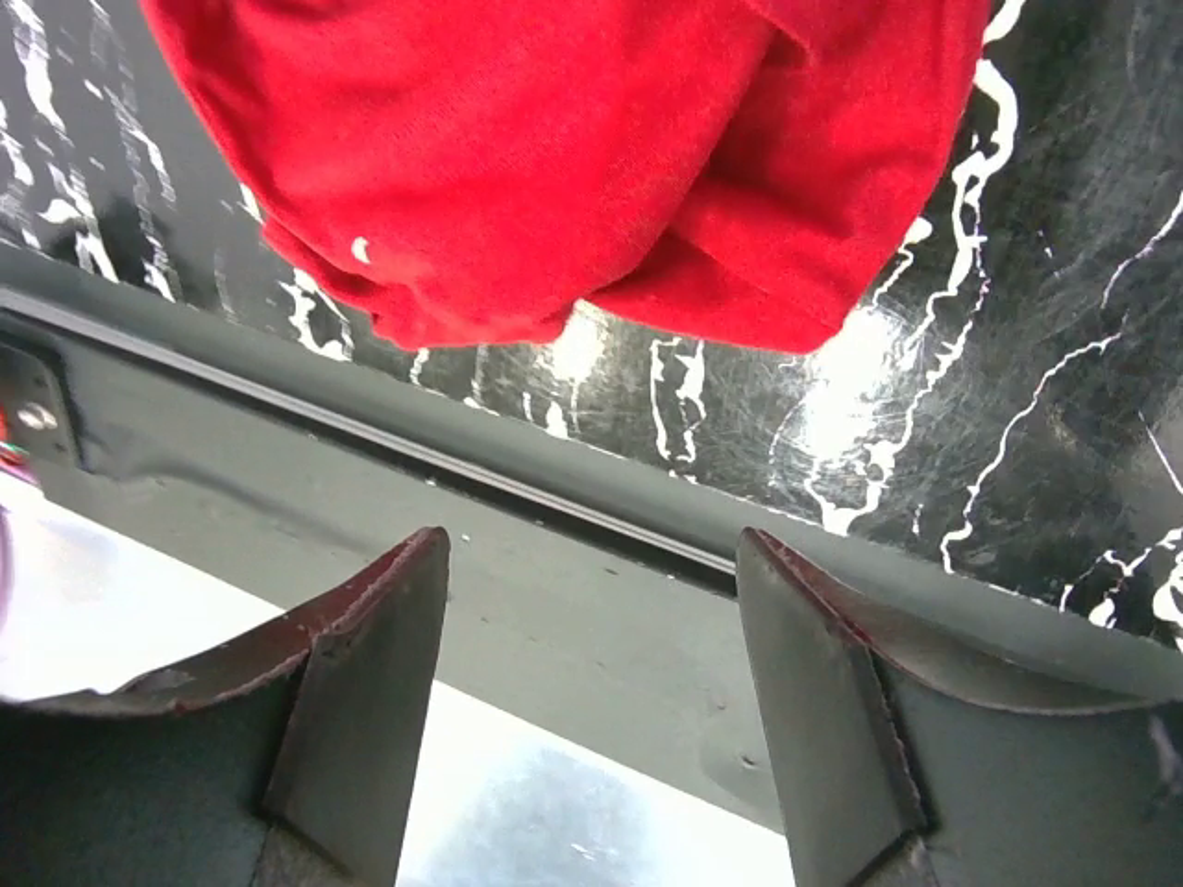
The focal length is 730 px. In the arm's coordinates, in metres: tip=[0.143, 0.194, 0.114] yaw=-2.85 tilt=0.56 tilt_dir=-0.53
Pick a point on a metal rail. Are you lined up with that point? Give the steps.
Metal rail: pixel (610, 612)
Going straight down, the gripper lands at: (721, 374)
Gap right in the image ≈ -0.040 m
Gap up in the image ≈ -0.111 m
Image right, in the arm's axes = (cos(yaw), sin(yaw)) = (cos(-2.85), sin(-2.85)) = (-0.958, -0.287)
Image up, in the arm's axes = (-sin(yaw), cos(yaw)) = (0.287, -0.958)
Move = gap right × image right + gap up × image up = -0.040 × (-0.958, -0.287) + (-0.111) × (0.287, -0.958) = (0.006, 0.118) m
Target = tip + move = (0.143, 0.194) + (0.006, 0.118) = (0.149, 0.312) m
Distance to move = √(0.006² + 0.118²) = 0.118 m
Lined up (within 0.02 m)? 0.118 ≥ 0.02, so no
